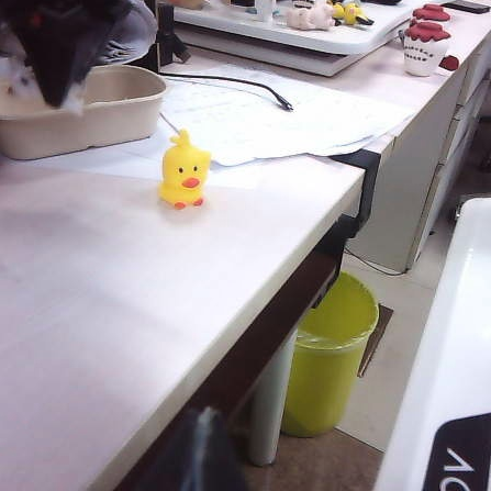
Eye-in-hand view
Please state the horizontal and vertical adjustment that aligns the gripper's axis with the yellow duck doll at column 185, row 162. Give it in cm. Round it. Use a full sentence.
In the tool frame, pointing the fingers straight at the yellow duck doll at column 185, row 162 calls for a shift of 5 cm left and 6 cm down.

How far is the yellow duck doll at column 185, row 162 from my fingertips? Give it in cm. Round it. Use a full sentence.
The separation between the fingertips and the yellow duck doll at column 185, row 162 measures 31 cm.

